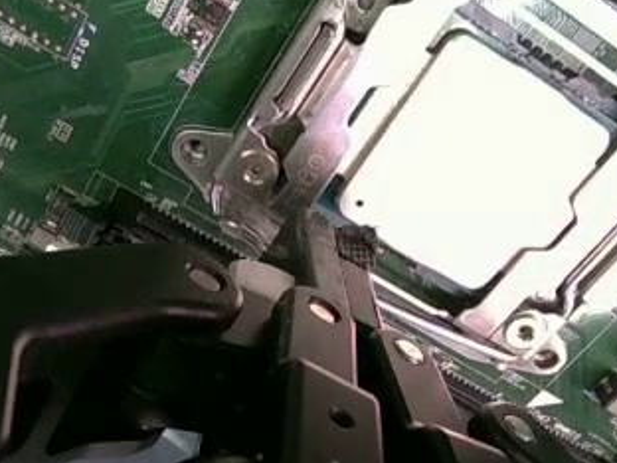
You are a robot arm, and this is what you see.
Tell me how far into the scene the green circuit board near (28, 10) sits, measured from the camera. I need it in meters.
Approximately 0.152 meters.
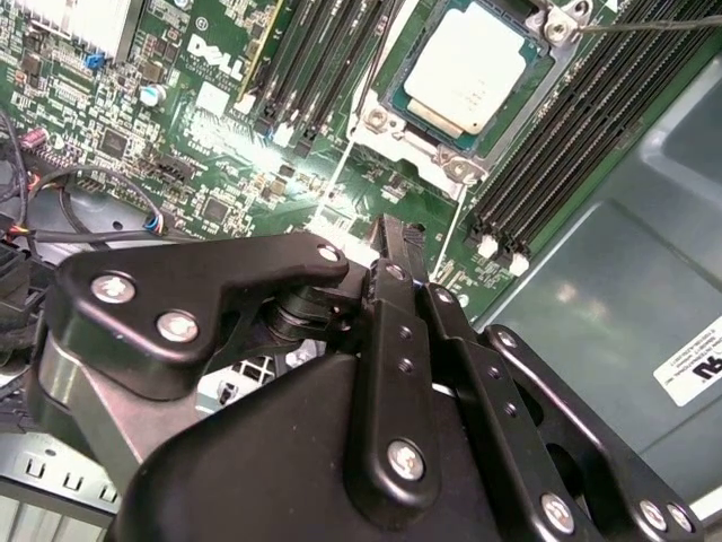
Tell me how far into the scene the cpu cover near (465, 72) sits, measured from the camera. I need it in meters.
Approximately 0.193 meters.
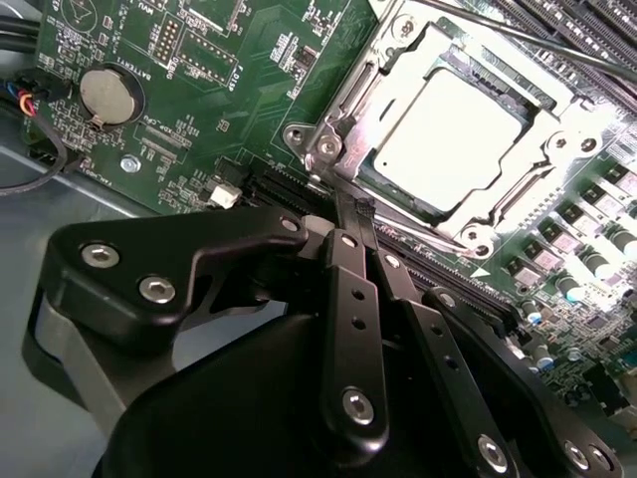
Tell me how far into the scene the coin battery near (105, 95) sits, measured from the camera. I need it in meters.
Approximately 0.142 meters.
